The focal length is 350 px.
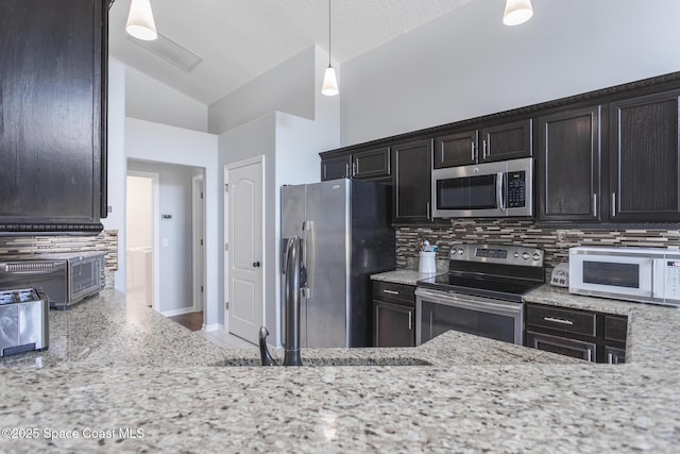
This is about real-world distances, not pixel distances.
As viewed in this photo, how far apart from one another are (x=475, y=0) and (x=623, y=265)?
2.49 meters

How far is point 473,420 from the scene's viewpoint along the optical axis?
17.4 inches

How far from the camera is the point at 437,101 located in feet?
11.1

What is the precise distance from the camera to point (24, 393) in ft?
1.64

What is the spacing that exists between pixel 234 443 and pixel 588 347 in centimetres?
229

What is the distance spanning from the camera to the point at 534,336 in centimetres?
221

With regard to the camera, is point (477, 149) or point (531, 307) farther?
point (477, 149)

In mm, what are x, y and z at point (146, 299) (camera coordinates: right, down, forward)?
(-3042, 1133, 5488)

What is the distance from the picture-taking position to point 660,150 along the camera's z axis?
1.98 m

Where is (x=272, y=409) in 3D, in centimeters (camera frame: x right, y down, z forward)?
(-9, 24, 47)

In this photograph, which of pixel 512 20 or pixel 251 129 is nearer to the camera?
pixel 512 20

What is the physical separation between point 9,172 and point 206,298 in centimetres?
407

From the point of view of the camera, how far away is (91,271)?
7.07ft

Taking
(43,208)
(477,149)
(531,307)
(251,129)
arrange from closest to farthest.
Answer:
(43,208), (531,307), (477,149), (251,129)

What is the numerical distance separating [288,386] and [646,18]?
316 centimetres

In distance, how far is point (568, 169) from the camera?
7.60ft

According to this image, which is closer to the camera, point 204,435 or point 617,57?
point 204,435

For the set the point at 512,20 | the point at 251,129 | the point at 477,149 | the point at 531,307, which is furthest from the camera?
the point at 251,129

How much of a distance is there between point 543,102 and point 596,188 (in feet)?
2.41

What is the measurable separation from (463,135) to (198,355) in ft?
8.27

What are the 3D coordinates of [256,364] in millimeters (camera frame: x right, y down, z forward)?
(-240, 394, 1007)

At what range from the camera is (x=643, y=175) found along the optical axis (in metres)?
2.04

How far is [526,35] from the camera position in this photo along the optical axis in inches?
111
